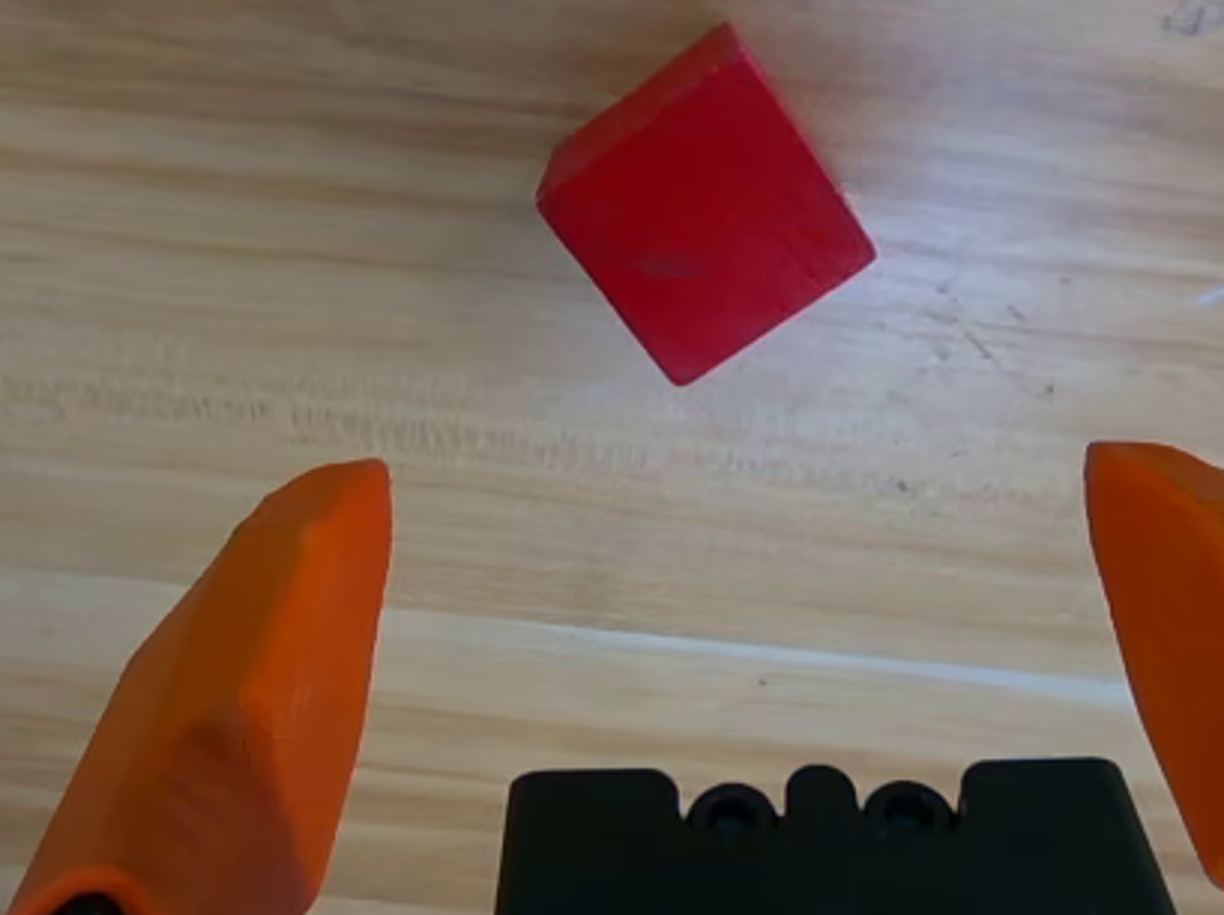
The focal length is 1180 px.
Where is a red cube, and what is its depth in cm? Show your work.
Pixel: (707, 207)
Opposite edges: (592, 280), (806, 138)
Size in pixels = √((806 - 592)² + (280 - 138)²) = 257 px
Physical size ≈ 4.0 cm
Depth = focal length × physical size / size in pixels = 1180 × 4.0 / 257 = 18.4 cm
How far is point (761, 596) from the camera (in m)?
0.262
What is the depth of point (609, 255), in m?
0.186
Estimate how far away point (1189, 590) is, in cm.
11.7
